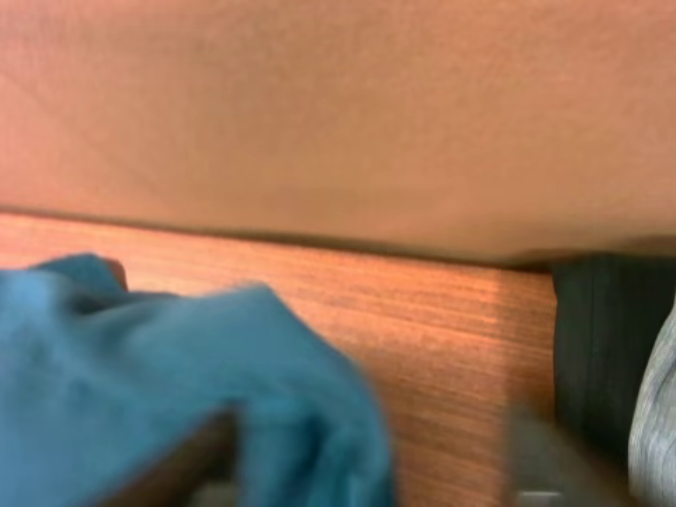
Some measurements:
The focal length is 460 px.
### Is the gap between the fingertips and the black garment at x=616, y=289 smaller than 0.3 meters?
Yes.

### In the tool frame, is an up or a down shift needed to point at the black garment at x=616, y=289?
Down.

